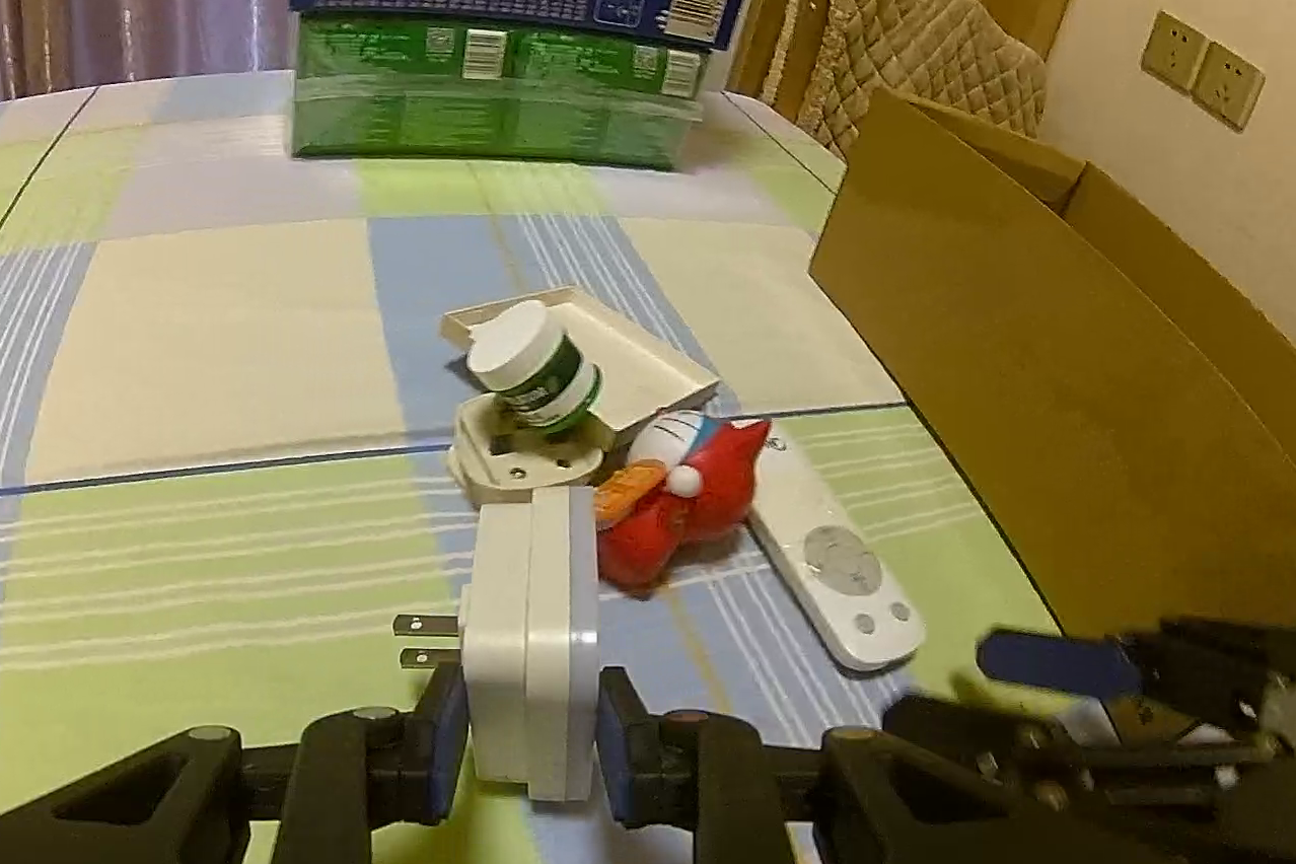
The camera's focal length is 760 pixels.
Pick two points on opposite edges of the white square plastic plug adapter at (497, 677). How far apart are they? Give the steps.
Physical span: about 6.2 cm
Endpoints: (495, 504), (499, 781)
Span in pixels = sqrt((499 - 495)^2 + (781 - 504)^2) = 277 px
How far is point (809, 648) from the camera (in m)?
0.24
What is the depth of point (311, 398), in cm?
28.3
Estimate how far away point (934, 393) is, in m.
0.34
